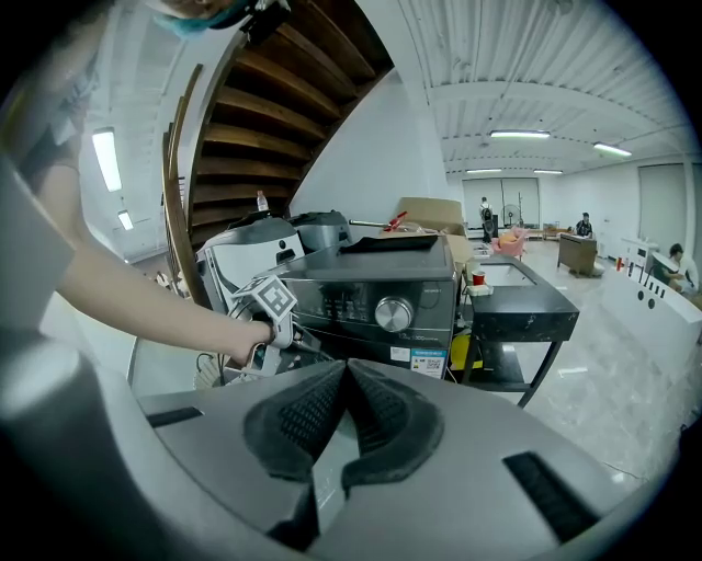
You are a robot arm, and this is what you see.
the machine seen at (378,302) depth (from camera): 306 millimetres
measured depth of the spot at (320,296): 369 millimetres
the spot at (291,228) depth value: 1033 millimetres
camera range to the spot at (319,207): 1867 millimetres
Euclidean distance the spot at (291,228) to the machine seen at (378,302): 925 millimetres
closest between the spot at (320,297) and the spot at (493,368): The spot at (320,297)
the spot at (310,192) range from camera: 1832 millimetres
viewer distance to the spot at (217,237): 766 millimetres
